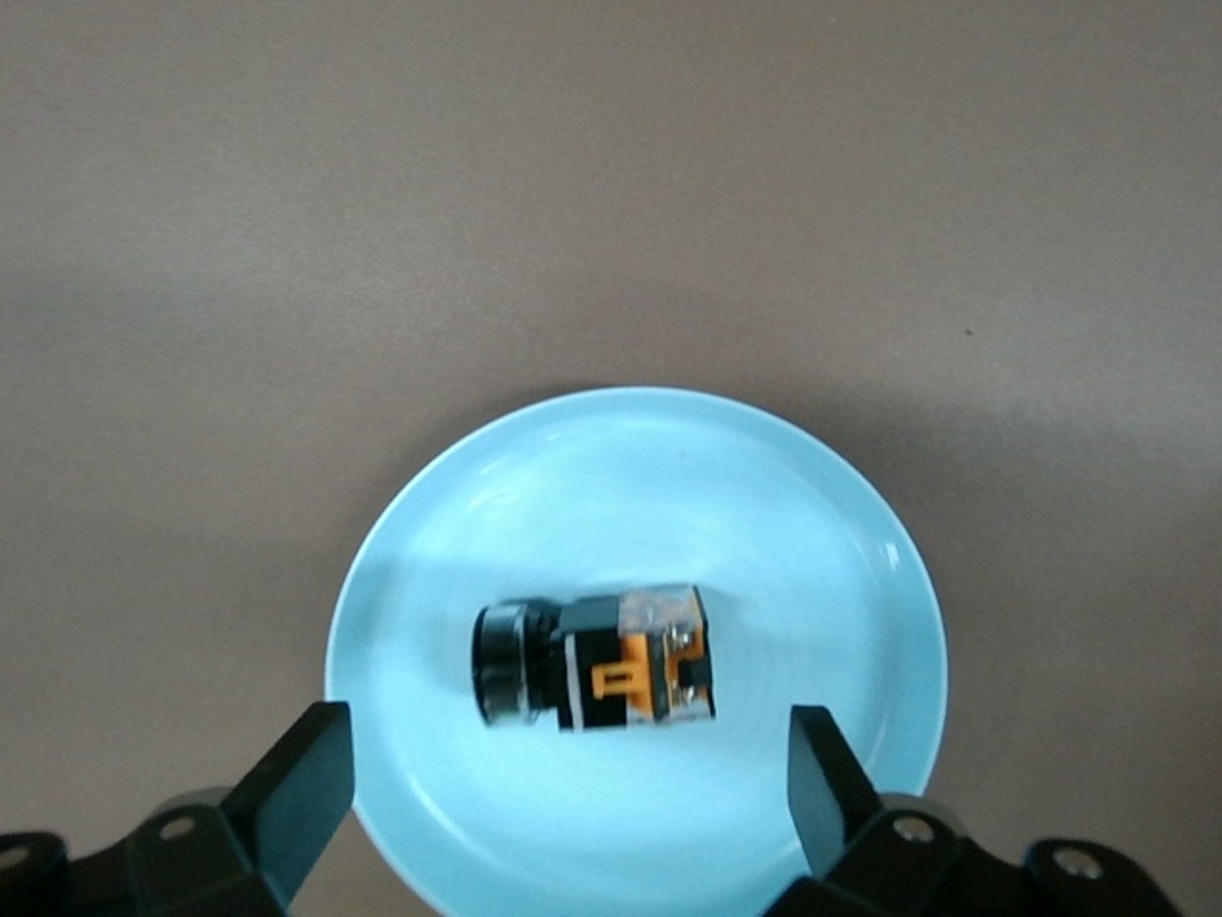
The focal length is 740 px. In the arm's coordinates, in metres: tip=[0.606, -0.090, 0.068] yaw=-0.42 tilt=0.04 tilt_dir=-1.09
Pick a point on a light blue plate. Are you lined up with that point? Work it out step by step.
Light blue plate: pixel (613, 488)
Where the gripper would land: (575, 678)
Offset right in the image ≈ 0.011 m
Offset up in the image ≈ 0.048 m
Image right, in the arm's axes = (cos(yaw), sin(yaw)) = (cos(-0.42), sin(-0.42)) = (0.913, -0.408)
Image up, in the arm's axes = (-sin(yaw), cos(yaw)) = (0.408, 0.913)
Move = offset right × image right + offset up × image up = 0.011 × (0.913, -0.408) + 0.048 × (0.408, 0.913) = (0.030, 0.039) m
Goal = tip + move = (0.606, -0.090) + (0.030, 0.039) = (0.636, -0.051) m
Distance to move = √(0.030² + 0.039²) = 0.049 m
Lined up (within 0.02 m)? 0.049 ≥ 0.02, so no
